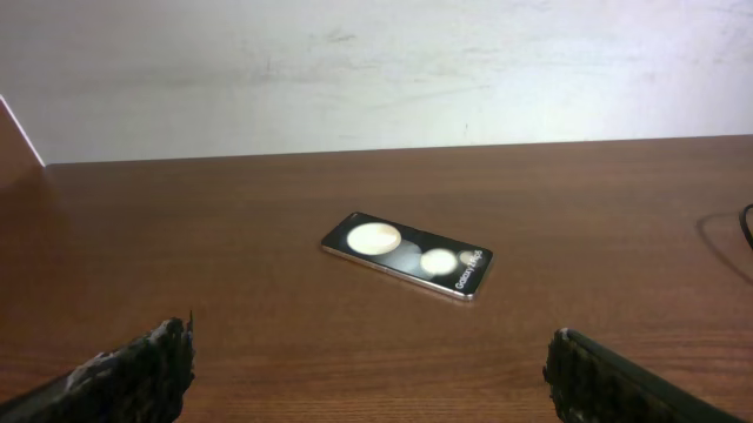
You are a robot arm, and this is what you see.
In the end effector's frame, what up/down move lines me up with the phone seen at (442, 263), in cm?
In the tool frame, the vertical correction needed to align with the phone seen at (442, 263) is 13.2 cm down.

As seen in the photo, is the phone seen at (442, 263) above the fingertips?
Yes.

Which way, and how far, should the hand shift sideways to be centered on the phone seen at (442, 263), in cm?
Roughly 6.3 cm to the right for the phone seen at (442, 263).

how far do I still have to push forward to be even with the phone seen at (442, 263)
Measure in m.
0.235 m ahead.

